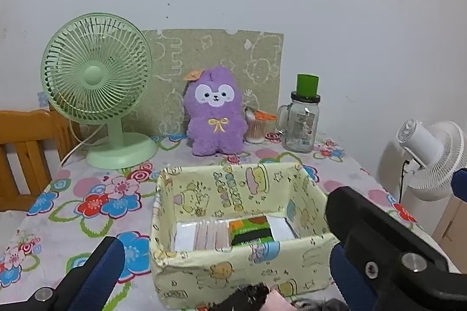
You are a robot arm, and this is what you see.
Operator: Going by the photo, to move the green desk fan to where the purple plush toy is, would you go right or left?
Robot: right
Operator: To get to the yellow cartoon-print fabric box at (188, 279) in this view, which way must the green desk fan slide, left or right?
Robot: right
Operator: camera-relative depth of the purple plush toy versus the green desk fan: closer or farther?
Robot: farther
Operator: To get to the green desk fan, which way along the depth axis does the yellow cartoon-print fabric box at (188, 279) move, closer to the camera or farther from it?
Robot: farther
Operator: I need to know whether the purple plush toy is narrow enough for fingers that open to 0.2 m. Is it? (Y/N)
Robot: Y
